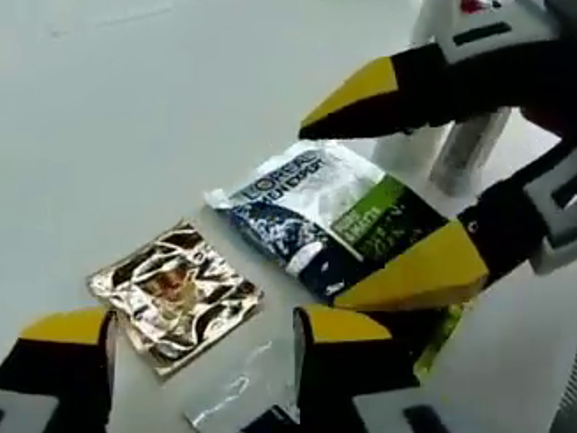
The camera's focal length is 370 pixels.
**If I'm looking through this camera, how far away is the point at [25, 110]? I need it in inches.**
9.2

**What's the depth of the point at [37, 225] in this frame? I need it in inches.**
6.9

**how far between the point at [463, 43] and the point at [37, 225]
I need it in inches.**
9.1

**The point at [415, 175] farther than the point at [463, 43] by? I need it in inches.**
5.9

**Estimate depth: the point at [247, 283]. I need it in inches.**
7.4

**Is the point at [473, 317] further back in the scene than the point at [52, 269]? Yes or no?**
Yes.

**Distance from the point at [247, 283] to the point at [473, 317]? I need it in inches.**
5.4

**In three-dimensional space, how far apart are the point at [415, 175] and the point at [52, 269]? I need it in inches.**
10.0

